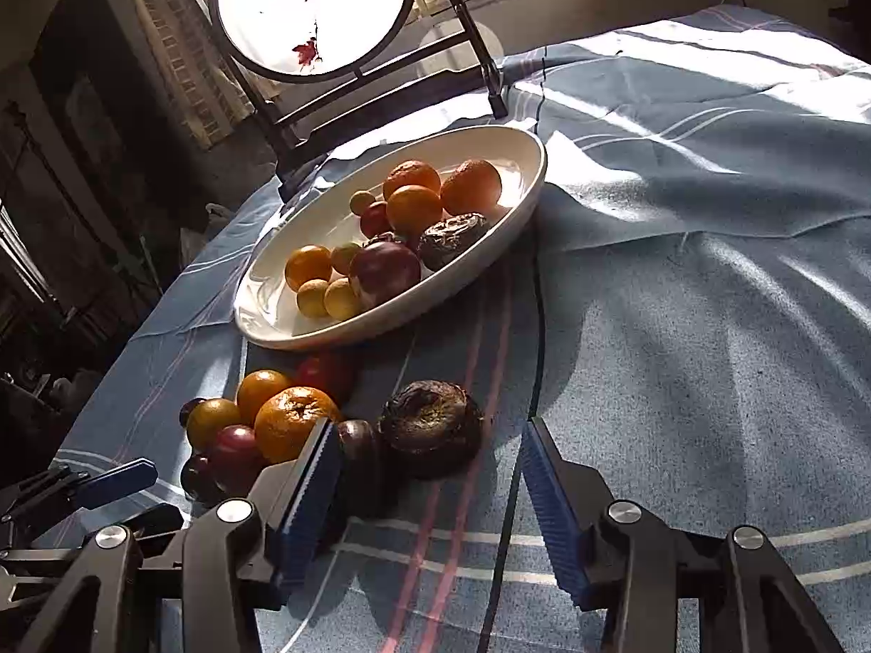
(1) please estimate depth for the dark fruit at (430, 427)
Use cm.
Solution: Around 16.4cm.
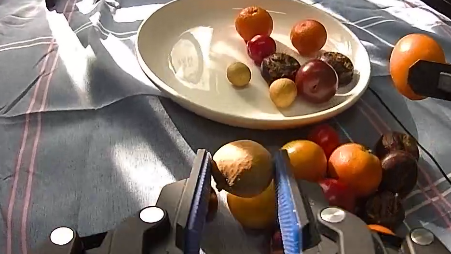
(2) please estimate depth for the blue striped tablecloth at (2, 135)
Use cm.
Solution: Around 20.7cm.
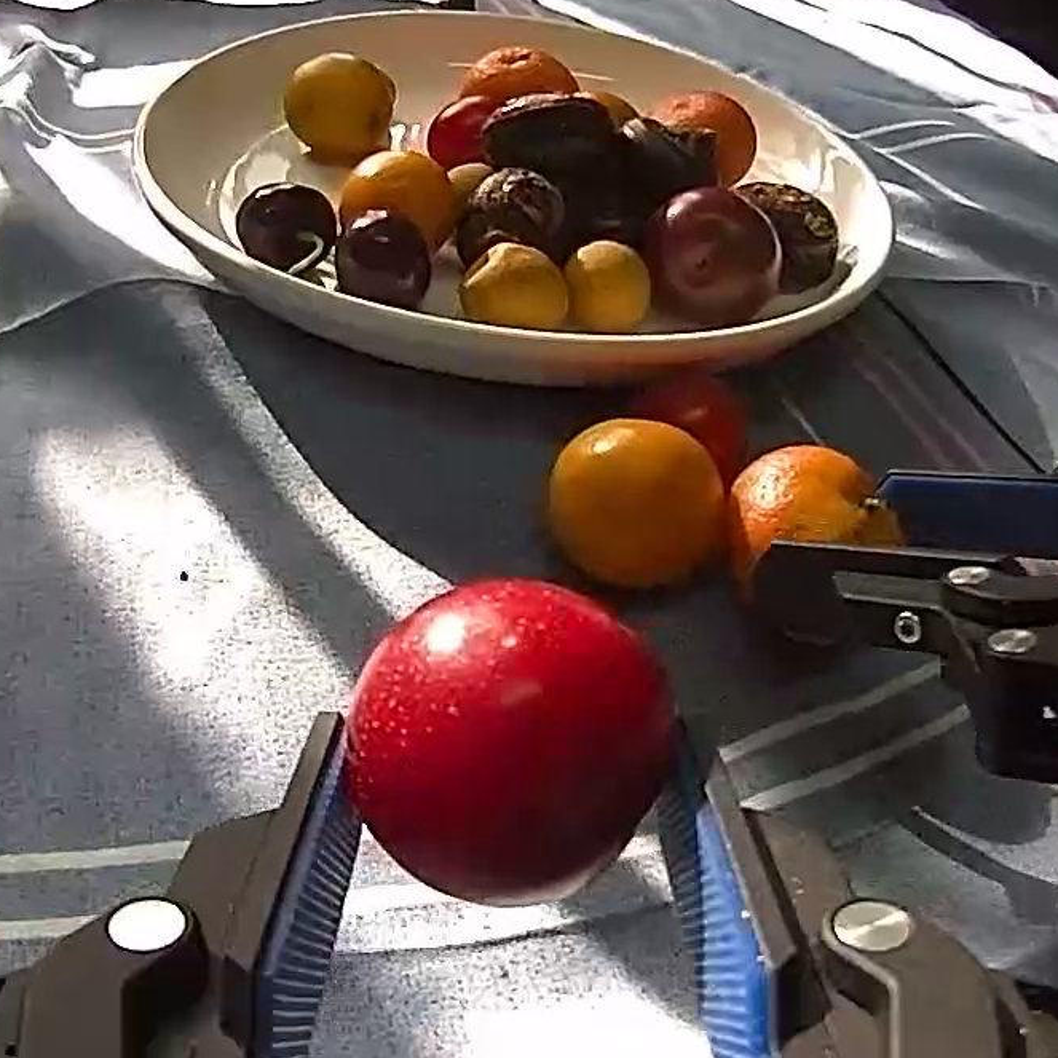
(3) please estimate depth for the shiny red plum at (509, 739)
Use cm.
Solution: Around 10.2cm.
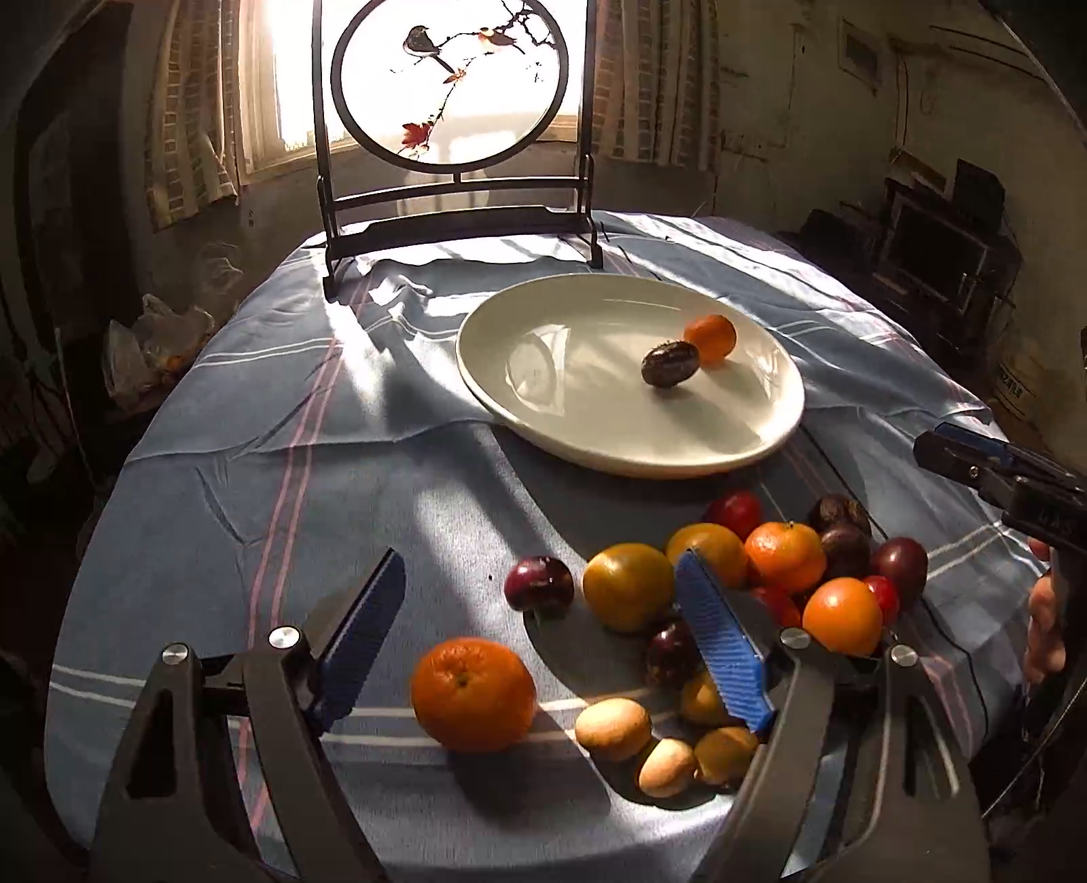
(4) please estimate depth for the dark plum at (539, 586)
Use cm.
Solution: Around 16.3cm.
